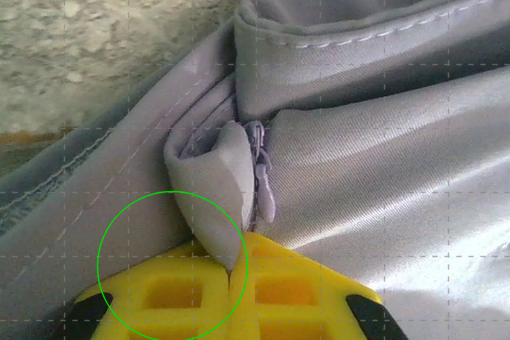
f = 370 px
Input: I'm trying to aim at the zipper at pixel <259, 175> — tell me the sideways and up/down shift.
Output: 0.007 meters right, 0.026 meters up
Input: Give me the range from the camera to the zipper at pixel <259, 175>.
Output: 0.081 meters
